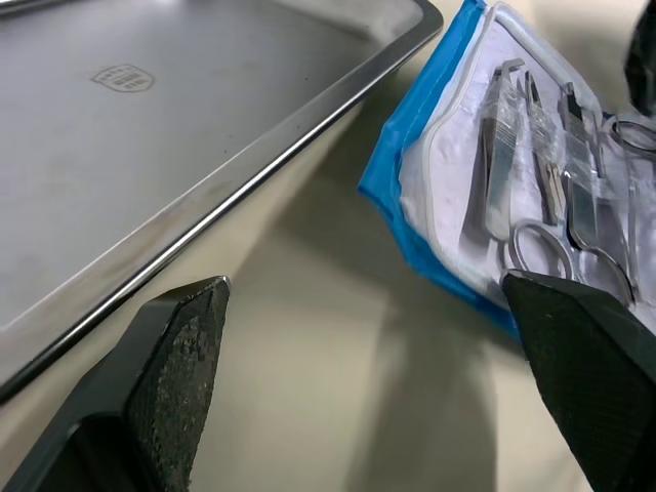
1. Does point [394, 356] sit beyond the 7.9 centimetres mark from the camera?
Yes
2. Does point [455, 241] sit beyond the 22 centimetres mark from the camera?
No
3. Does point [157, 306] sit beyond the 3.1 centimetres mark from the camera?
Yes
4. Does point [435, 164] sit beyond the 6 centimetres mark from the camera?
Yes
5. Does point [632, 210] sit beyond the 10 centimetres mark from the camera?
Yes
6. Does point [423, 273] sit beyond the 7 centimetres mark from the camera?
Yes
